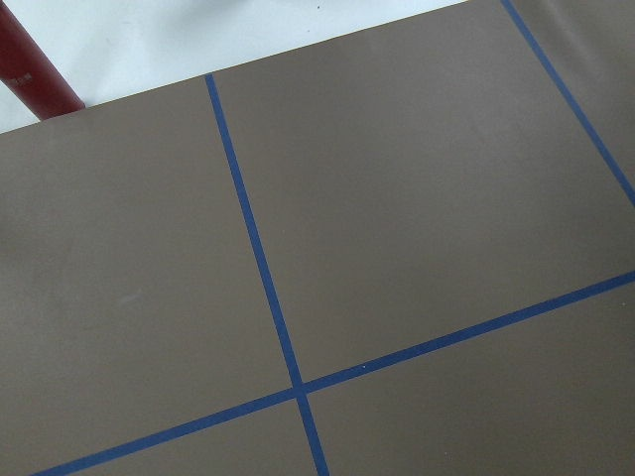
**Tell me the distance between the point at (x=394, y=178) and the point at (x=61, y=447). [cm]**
43.1 centimetres

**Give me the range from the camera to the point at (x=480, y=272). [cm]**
47.5 centimetres

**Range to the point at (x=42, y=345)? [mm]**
468 millimetres

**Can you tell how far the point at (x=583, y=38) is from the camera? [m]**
0.574 metres

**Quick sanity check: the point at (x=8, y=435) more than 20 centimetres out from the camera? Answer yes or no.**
yes

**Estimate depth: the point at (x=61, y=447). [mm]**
433 millimetres

